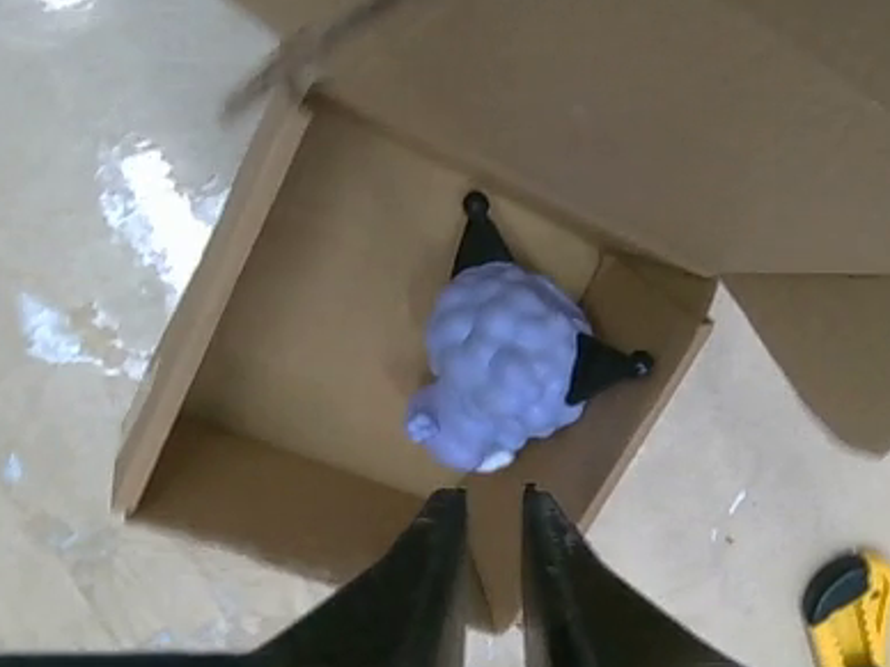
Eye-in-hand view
Input: In gripper-forward terms, how far away is the yellow utility knife from the tips? Answer in mm. Format: JSON
Output: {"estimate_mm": 68}
Input: is the box near (881, 85) on the gripper's right side
Format: JSON
Output: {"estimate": true}
Input: Measured only along the gripper's pointing direction, how far away from the fingertips is the box near (881, 85)? Answer in mm. Format: JSON
Output: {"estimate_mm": 11}
